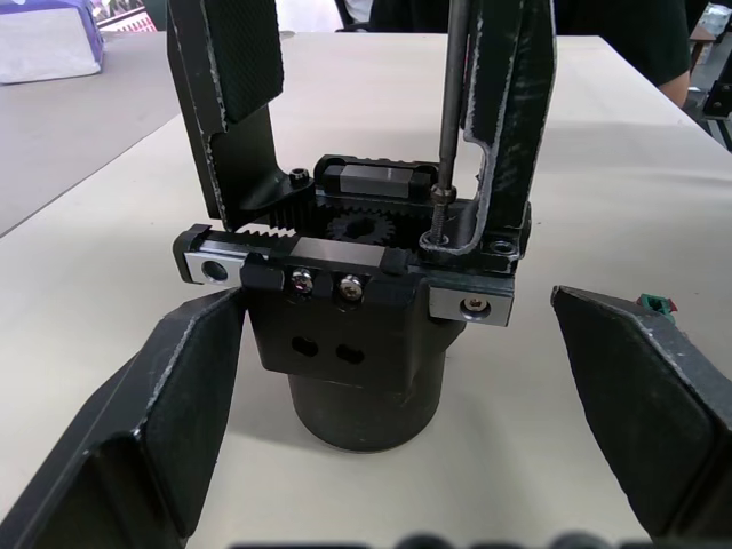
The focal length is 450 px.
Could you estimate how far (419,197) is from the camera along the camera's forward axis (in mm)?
113

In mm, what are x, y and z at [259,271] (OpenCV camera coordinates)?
(-21, 0, 89)

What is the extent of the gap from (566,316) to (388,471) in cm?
6.3

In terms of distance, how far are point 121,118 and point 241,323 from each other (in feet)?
1.11

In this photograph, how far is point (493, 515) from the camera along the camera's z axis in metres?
0.11

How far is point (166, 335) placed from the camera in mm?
72

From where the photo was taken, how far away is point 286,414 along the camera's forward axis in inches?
5.34

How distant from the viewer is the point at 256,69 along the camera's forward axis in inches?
3.51

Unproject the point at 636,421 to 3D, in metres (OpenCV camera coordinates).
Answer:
(0.043, 0.024, 0.070)

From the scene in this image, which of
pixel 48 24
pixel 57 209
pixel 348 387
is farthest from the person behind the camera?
pixel 48 24

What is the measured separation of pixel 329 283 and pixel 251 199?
1.37 inches

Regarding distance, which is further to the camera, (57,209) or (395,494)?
(57,209)

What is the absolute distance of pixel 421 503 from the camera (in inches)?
4.48

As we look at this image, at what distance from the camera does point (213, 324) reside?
0.08 metres

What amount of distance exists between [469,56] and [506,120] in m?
0.01

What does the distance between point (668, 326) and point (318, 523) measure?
0.295 ft

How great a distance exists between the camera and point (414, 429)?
0.12 m

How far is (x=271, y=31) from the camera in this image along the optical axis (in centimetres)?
9.1

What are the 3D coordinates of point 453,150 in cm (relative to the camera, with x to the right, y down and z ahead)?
(1.7, -2.3, 8.5)

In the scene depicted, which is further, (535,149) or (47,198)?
(47,198)

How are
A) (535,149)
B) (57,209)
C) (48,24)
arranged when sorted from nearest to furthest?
(535,149) < (57,209) < (48,24)

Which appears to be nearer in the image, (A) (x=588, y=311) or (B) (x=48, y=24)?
(A) (x=588, y=311)

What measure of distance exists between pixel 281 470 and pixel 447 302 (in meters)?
0.07
